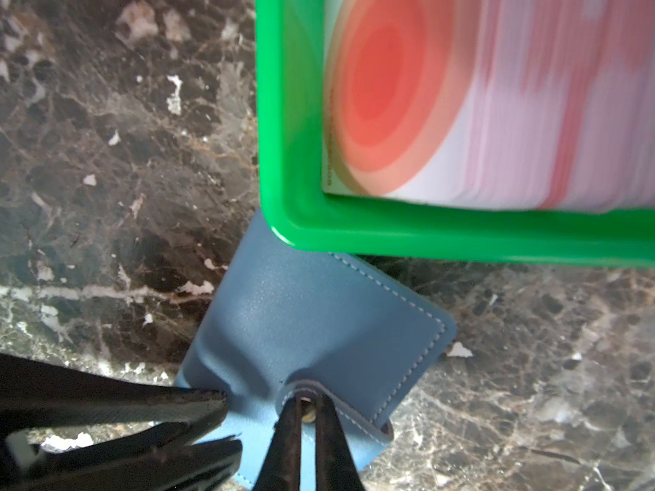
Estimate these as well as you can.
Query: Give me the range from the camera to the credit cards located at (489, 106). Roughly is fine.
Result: 0.05 meters
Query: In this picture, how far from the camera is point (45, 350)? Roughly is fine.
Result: 0.13 meters
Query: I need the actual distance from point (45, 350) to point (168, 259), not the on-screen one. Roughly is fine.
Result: 0.09 meters
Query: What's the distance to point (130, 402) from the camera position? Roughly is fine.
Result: 0.08 meters
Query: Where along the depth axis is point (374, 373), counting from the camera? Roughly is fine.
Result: 0.09 meters
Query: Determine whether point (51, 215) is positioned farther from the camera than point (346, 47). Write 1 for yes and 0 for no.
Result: 1
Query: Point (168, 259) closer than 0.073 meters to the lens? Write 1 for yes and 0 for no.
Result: 0
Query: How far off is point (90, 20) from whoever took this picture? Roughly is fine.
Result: 0.10 meters
